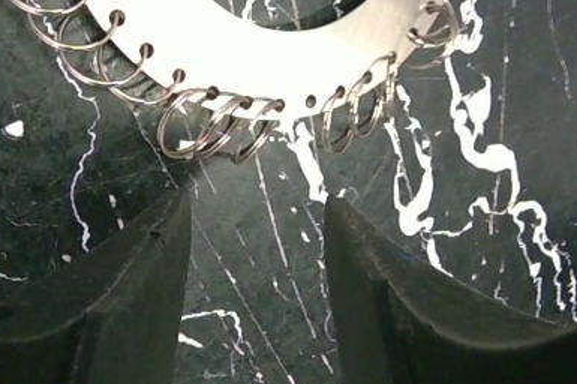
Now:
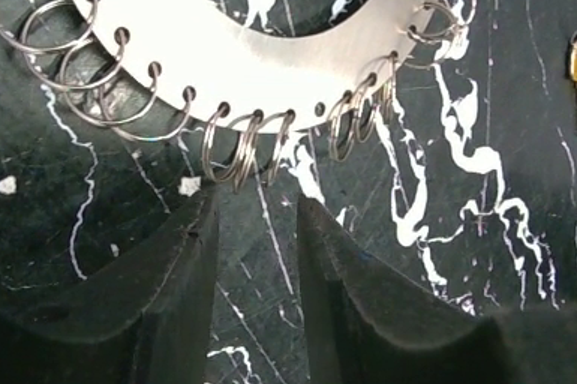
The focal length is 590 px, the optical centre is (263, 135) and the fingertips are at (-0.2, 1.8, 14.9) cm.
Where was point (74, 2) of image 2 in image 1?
out of view
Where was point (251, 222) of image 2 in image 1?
[246, 191]
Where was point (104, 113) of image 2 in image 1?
[102, 74]
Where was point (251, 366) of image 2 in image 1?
[241, 332]
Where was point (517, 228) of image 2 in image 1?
[533, 233]
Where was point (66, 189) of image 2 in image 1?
[70, 138]
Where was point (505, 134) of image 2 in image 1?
[521, 134]
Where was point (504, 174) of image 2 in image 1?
[519, 175]
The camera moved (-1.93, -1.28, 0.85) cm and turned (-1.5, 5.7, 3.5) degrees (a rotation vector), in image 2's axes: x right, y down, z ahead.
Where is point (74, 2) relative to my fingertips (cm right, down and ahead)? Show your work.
Same point in image 1: out of view, so can't triangulate
Estimated depth ~ 12.9 cm
Right of the camera = (x - centre x) * depth / focal length = (74 - 263) * 12.9 / 590 = -4.1 cm
Down from the camera = (y - centre y) * depth / focal length = (2 - 135) * 12.9 / 590 = -2.9 cm
From the fingertips = (right, down, depth) - fingertips = (-4.1, -2.9, 12.9) - (-0.2, 1.8, 14.9) = (-3.9, -4.7, -2.0) cm
Between the fingers? no
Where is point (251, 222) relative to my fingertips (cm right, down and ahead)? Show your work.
Same point in image 1: (246, 191)
Lens distortion: small
Without the rotation = (246, 191) rotated by (1.5, -5.7, -3.5) degrees = (190, 179)
Parallax in x = 190 - 251 = -61 px
Pixels from centre = 190 - 263 = -73 px
Depth = (focal length * move right - pixels from centre * move ahead) / parallax = (590 * (-1.93) - (-73) * 0.85) / (-61) = (-1138.7 - (-62.05)) / (-61) = -1076.65 / (-61) = 17.7 cm
Right of the camera = (x - centre x) * depth / focal length = (251 - 263) * 17.7 / 590 = -0.4 cm
Down from the camera = (y - centre y) * depth / focal length = (222 - 135) * 17.7 / 590 = 2.6 cm
From the fingertips = (right, down, depth) - fingertips = (-0.4, 2.6, 17.7) - (-0.2, 1.8, 14.9) = (-0.2, 0.8, 2.8) cm
Between the fingers? no
